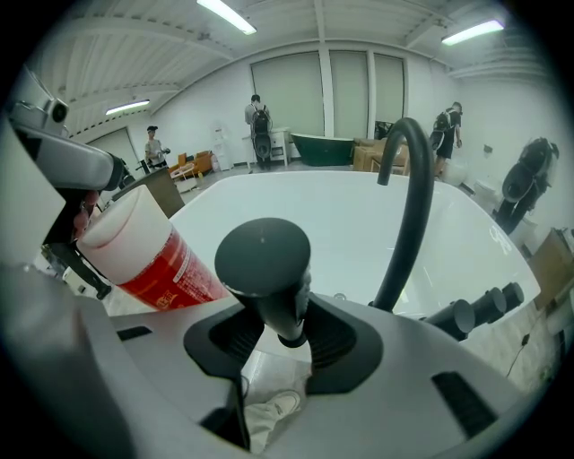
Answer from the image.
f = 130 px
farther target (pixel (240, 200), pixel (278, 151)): Pixel (278, 151)
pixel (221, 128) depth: 3.03 meters
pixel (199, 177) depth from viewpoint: 3.36 meters
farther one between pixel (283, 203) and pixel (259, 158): Pixel (259, 158)
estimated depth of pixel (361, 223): 0.75 meters
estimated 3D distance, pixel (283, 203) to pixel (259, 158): 2.52 meters
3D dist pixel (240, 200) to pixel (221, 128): 3.70 meters
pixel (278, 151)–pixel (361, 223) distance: 2.73 meters
